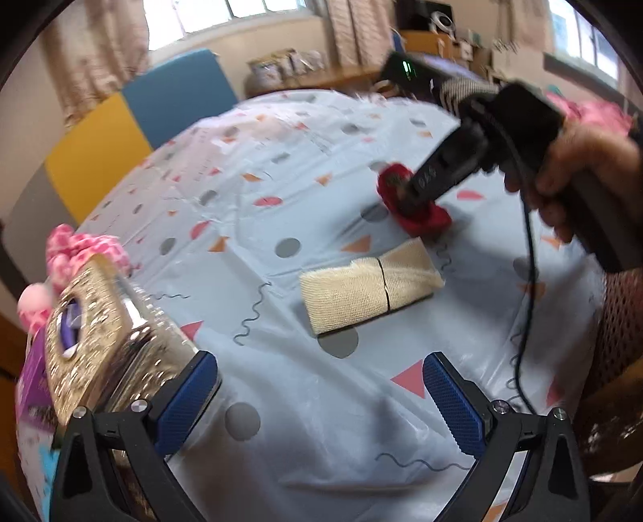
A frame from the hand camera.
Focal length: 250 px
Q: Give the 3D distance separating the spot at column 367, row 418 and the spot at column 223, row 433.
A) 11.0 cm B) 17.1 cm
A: A
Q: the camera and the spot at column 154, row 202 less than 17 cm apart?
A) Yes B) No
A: B
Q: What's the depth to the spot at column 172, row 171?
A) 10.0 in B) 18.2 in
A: B
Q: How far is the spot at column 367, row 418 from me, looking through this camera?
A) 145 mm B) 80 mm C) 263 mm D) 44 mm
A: A
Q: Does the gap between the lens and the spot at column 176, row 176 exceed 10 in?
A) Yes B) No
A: A
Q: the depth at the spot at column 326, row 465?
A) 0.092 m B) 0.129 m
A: B
